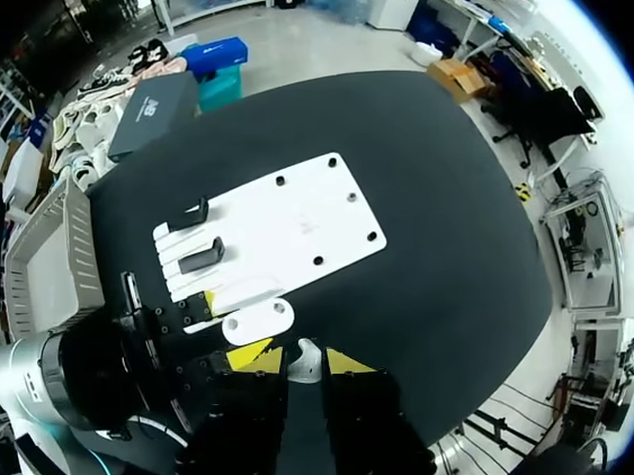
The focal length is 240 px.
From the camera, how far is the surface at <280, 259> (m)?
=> 0.297 meters
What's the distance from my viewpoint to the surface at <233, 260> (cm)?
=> 29.0 centimeters
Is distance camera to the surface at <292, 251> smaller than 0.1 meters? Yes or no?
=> no
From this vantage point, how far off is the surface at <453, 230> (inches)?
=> 13.6 inches
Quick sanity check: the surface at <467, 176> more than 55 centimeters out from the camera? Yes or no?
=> no
